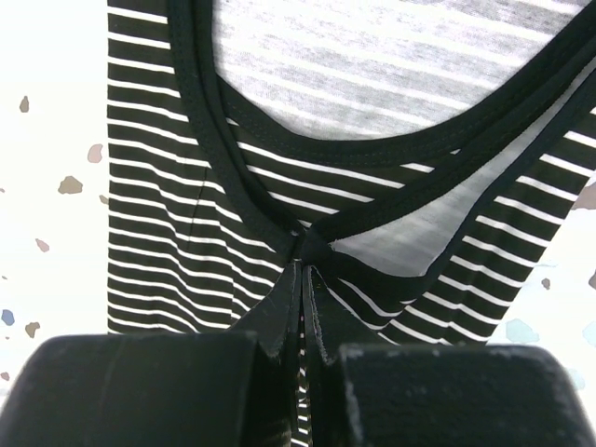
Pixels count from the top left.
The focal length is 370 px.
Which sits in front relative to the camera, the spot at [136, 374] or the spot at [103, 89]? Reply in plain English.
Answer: That's the spot at [136, 374].
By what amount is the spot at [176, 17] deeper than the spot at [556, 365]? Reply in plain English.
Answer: Around 11.9 centimeters deeper.
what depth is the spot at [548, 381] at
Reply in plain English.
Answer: About 3.1 centimeters.
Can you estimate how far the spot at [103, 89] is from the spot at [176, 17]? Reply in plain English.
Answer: About 5.7 centimeters apart.
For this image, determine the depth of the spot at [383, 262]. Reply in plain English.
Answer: The spot at [383, 262] sits about 16.8 centimeters away.
